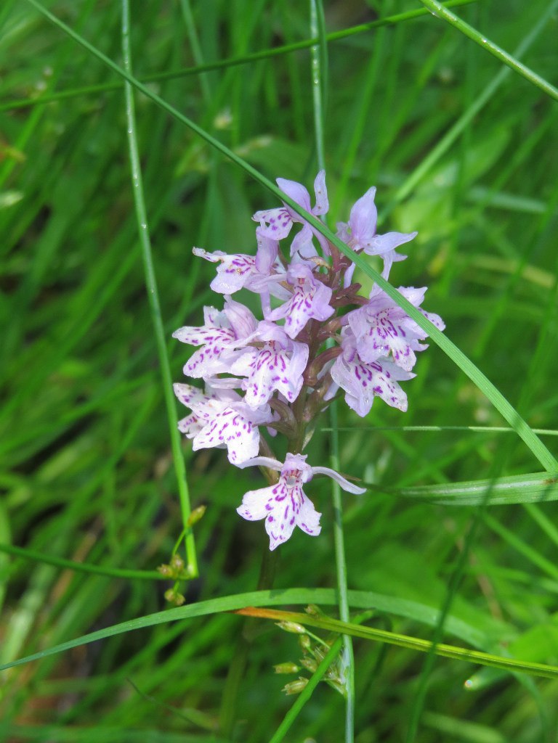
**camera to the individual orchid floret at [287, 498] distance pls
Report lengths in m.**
0.176 meters

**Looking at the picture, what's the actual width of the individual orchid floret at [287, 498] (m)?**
0.015 meters

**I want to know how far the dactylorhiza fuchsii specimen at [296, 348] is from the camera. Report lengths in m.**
0.174 meters

